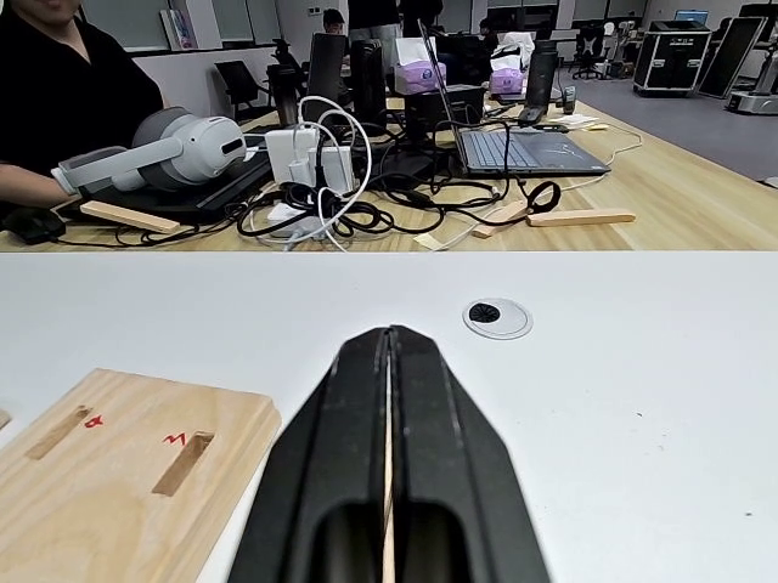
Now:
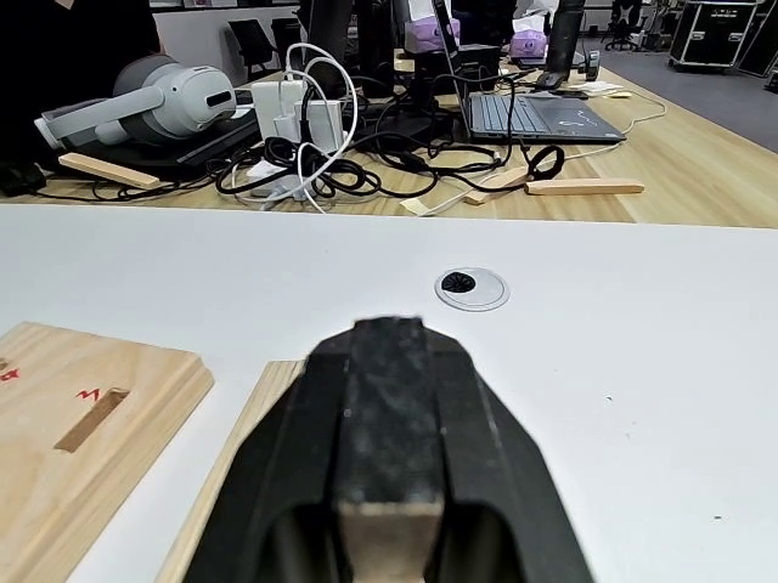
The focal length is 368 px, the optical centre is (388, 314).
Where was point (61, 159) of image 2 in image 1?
[83, 208]
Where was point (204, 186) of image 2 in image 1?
[224, 229]
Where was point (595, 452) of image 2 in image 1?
[635, 464]
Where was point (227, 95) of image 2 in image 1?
[239, 142]
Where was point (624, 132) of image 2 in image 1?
[607, 164]
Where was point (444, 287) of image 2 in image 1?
[471, 317]
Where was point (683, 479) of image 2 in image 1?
[714, 482]
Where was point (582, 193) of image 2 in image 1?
[580, 224]
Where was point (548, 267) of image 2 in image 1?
[563, 296]
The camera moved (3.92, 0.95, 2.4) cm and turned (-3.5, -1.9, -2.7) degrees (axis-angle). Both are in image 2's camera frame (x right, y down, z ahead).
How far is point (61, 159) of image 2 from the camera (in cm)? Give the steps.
Match in image 1: (83, 208)
Lens distortion: small
Corrected for the turn = (83, 208) rotated by (3.5, 1.9, 2.7) degrees = (103, 172)
Parallax in x = 103 - 61 = 42 px
Pixels from centre = 103 - 388 = -285 px
Depth = (focal length * move right - pixels from centre * move ahead) / parallax = (368 * 3.92 - (-285) * 2.4) / 42 = (1442.56 - (-684)) / 42 = 2126.56 / 42 = 50.6 cm
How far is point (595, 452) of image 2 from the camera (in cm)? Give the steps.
Match in image 1: (635, 464)
Lens distortion: small
Corrected for the turn = (635, 464) rotated by (3.5, 1.9, 2.7) degrees = (640, 453)
Parallax in x = 640 - 595 = 45 px
Pixels from centre = 640 - 388 = 252 px
Depth = (focal length * move right - pixels from centre * move ahead) / parallax = (368 * 3.92 - 252 * 2.4) / 45 = (1442.56 - 604.8) / 45 = 837.76 / 45 = 18.6 cm
